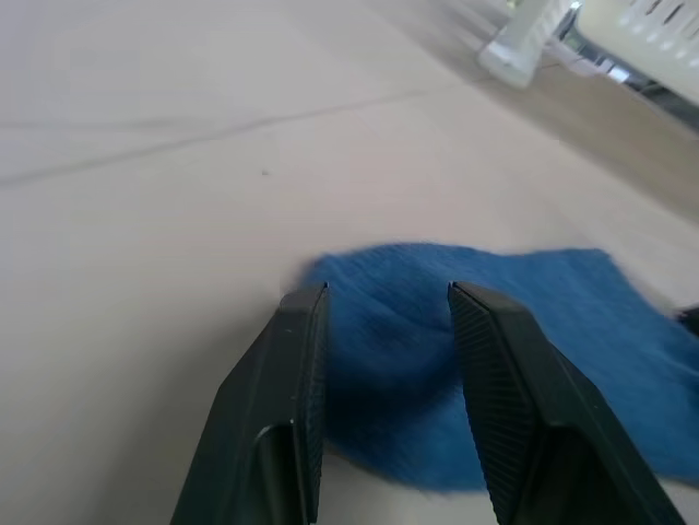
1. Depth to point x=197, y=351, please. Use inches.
Approx. 3.3 in
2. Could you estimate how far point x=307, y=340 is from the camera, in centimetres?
Approx. 7.5 cm
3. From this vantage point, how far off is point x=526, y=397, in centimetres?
Approx. 6.2 cm
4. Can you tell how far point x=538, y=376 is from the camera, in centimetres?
Approx. 6.4 cm
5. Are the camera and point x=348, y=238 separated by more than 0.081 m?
Yes
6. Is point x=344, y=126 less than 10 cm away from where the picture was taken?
No
